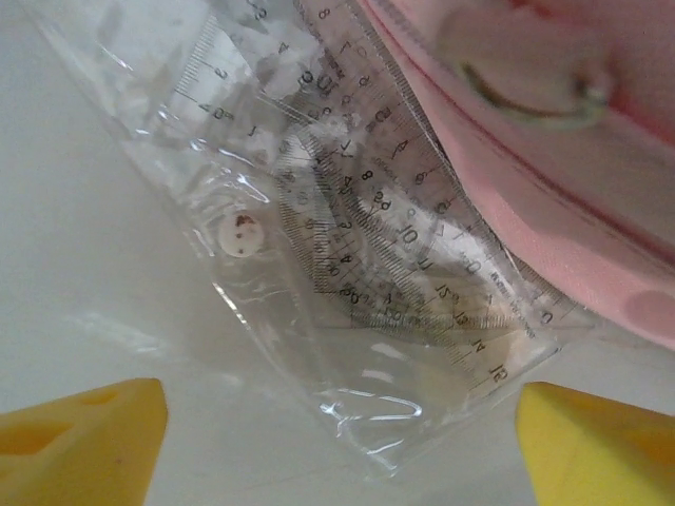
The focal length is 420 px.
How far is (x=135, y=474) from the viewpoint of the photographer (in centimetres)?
8.2

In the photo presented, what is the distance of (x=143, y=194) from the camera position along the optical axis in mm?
119

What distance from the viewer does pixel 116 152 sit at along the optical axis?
0.12 meters

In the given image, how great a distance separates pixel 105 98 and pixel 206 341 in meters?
0.07

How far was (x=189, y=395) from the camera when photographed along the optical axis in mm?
129

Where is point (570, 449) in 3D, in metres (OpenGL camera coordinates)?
(0.043, -0.036, -0.074)

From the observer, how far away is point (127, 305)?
0.12 meters

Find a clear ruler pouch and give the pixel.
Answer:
(347, 284)

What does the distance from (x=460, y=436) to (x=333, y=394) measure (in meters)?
0.04

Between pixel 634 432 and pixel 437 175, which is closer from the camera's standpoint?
pixel 634 432

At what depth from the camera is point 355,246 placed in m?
0.12

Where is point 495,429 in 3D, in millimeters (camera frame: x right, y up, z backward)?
(51, -56, -131)

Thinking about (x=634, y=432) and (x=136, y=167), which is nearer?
(x=634, y=432)

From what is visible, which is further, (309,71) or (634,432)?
(309,71)

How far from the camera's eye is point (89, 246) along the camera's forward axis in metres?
0.12

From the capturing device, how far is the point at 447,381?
0.13 metres

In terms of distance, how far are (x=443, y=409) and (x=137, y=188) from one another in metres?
0.11
